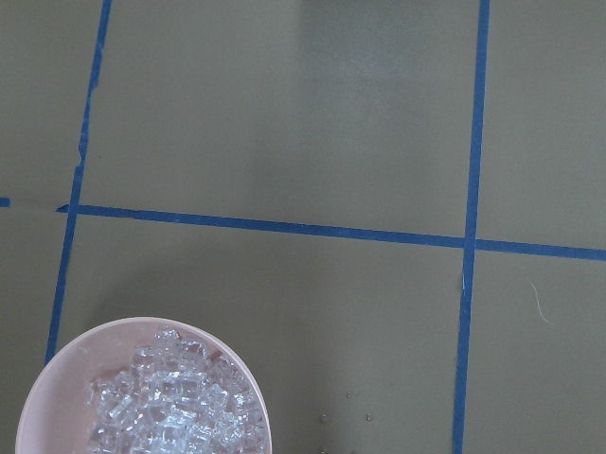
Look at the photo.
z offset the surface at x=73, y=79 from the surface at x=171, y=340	8.5 cm
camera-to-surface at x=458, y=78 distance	44.2 cm
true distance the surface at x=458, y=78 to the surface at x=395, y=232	17.0 cm
